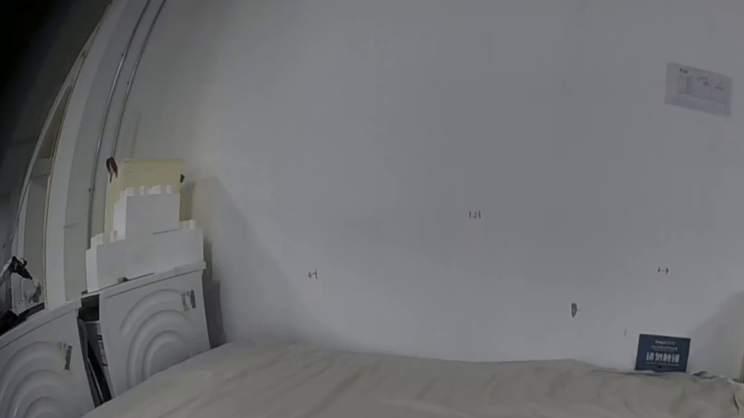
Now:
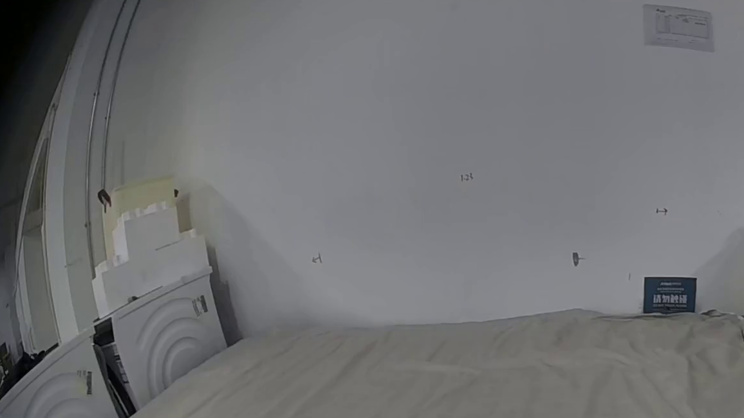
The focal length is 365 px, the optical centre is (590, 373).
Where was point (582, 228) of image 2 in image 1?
[584, 280]
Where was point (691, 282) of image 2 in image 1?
[685, 342]
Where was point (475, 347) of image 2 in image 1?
[468, 389]
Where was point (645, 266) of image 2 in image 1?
[641, 323]
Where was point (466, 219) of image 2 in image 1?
[469, 257]
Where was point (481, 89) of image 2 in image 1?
[501, 127]
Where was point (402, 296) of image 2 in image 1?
[395, 325]
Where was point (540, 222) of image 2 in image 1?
[543, 269]
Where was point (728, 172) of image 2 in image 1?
[731, 237]
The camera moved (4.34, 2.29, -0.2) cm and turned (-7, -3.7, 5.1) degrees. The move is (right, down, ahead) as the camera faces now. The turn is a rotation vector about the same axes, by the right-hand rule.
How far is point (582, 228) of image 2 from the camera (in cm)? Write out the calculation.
Same point in image 1: (584, 280)
Lens distortion: too large to triangulate
Estimated depth ≈ 109.0 cm
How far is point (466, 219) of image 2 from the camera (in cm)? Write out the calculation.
Same point in image 1: (469, 257)
Lens distortion: too large to triangulate
Estimated depth ≈ 106.3 cm
